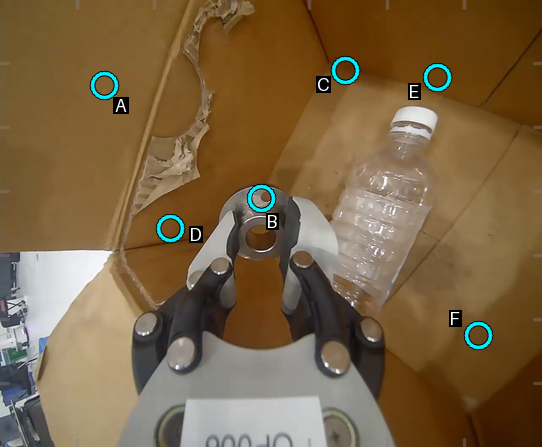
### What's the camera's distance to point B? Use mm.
About 131 millimeters from the camera.

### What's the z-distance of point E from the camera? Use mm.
About 146 millimeters.

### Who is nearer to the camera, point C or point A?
Point A is nearer.

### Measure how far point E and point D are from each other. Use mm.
It's about 245 millimeters.

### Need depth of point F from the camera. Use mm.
Its depth is about 146 millimeters.

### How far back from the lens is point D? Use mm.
The camera is 170 millimeters from point D.

